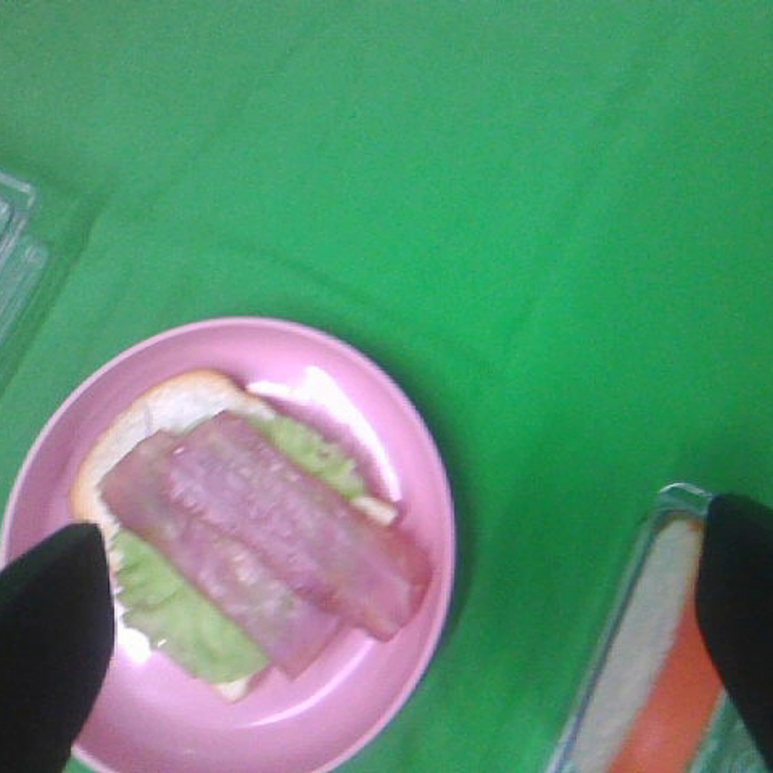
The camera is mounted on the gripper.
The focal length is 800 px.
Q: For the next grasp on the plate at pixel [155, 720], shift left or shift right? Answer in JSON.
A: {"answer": "left"}
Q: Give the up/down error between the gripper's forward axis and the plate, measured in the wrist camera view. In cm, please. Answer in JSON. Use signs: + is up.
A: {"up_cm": -21.3}
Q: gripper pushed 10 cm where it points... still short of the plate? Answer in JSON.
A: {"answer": true}
